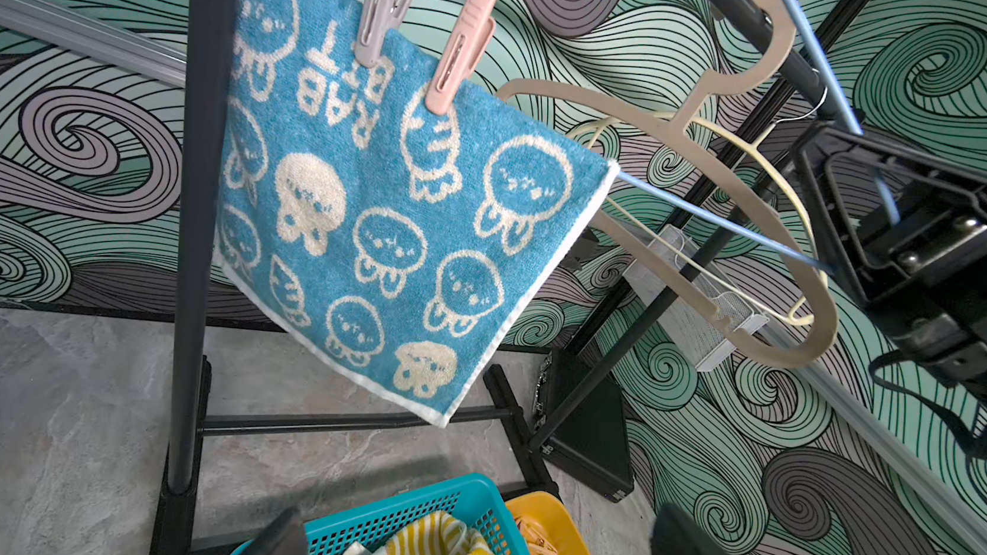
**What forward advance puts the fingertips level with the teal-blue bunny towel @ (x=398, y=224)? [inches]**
8.4 in

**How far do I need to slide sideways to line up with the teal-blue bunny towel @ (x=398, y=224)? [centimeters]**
5.8 cm to the left

